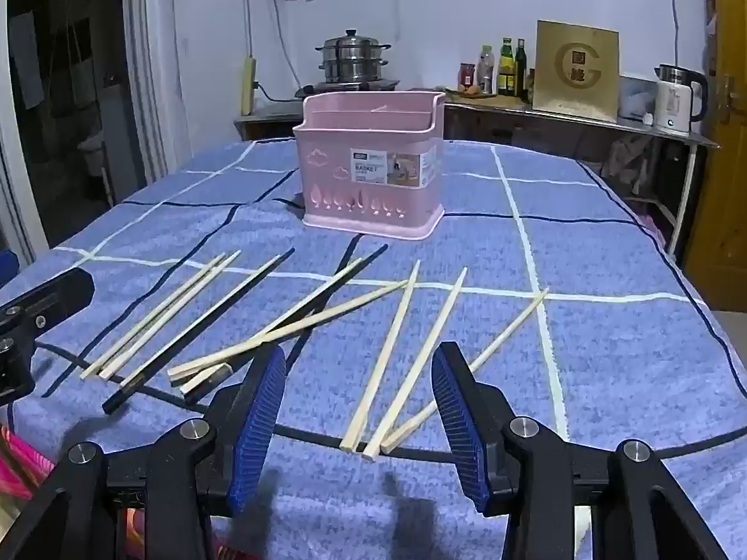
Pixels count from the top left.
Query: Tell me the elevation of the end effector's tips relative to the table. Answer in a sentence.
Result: The tips are 3.3 inches up.
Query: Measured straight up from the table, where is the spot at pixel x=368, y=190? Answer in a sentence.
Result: It's 1.7 inches up.
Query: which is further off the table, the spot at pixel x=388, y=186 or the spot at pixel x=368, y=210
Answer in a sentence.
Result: It's the spot at pixel x=388, y=186.
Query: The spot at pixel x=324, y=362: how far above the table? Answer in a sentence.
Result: It's 0.0 inches up.
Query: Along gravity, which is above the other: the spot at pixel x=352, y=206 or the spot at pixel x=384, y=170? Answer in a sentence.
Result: It's the spot at pixel x=384, y=170.
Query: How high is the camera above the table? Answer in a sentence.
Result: It's 7.0 inches up.
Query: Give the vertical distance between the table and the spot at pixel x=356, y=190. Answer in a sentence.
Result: It's 1.6 inches up.
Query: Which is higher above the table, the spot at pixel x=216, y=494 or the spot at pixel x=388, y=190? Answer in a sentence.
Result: It's the spot at pixel x=216, y=494.
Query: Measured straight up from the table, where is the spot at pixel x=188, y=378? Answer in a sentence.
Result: Its height is 0.0 inches.
